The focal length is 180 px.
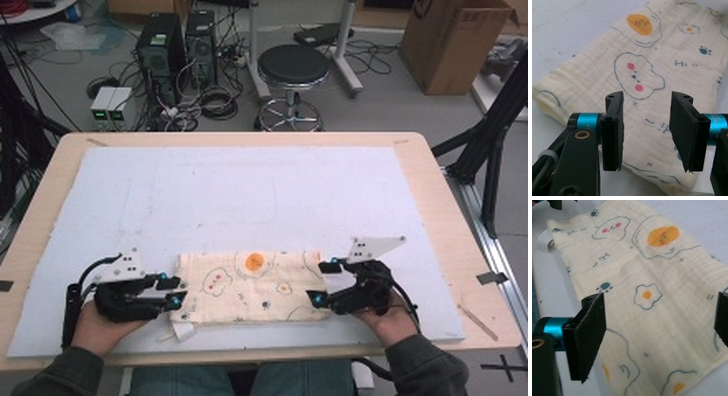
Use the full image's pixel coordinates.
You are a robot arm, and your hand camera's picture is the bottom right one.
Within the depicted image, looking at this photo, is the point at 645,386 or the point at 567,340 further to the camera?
the point at 645,386

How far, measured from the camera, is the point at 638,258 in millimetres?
204

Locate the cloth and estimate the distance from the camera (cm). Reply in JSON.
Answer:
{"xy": [653, 261], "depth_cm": 18.9}

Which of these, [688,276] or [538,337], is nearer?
[538,337]

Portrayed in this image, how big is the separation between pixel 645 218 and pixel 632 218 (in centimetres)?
2.3

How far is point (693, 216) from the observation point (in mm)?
237

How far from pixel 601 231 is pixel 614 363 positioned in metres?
0.192

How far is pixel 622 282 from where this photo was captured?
0.193 metres

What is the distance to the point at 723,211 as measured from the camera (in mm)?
228

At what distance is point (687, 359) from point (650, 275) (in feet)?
0.298

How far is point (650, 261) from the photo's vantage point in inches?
7.57

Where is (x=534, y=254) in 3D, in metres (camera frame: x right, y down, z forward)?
(-0.144, -0.066, 0.278)

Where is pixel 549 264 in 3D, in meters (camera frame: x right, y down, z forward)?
(-0.111, -0.046, 0.253)

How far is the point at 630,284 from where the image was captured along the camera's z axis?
0.188m

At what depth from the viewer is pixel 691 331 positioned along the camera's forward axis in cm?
14.1

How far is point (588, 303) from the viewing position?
90 mm

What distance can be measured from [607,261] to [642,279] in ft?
0.194

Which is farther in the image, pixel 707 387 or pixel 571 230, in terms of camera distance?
pixel 571 230
